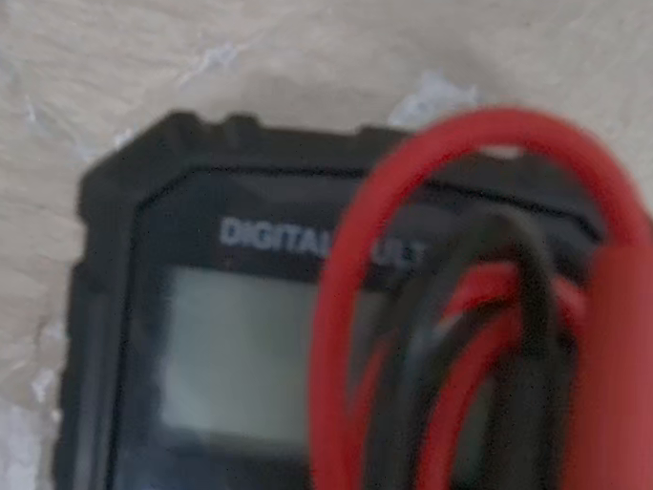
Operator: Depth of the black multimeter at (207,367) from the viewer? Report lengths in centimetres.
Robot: 6.9
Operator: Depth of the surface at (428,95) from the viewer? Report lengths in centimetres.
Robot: 9.6
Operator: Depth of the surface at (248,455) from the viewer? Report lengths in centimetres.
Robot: 6.7
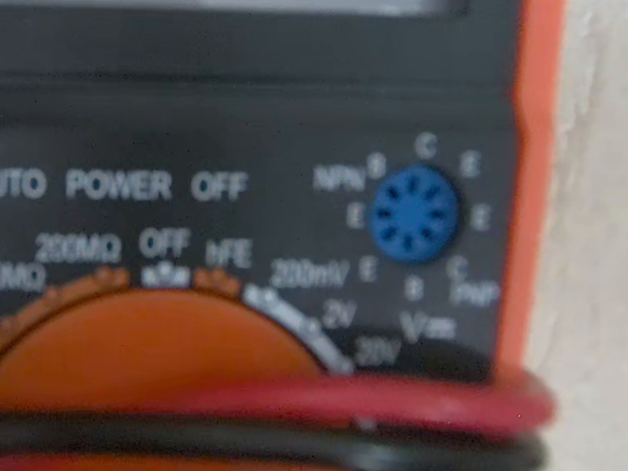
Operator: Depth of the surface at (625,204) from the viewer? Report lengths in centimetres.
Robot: 11.6
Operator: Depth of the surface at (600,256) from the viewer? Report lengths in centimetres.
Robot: 11.6
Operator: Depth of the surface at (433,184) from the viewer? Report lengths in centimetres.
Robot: 5.2
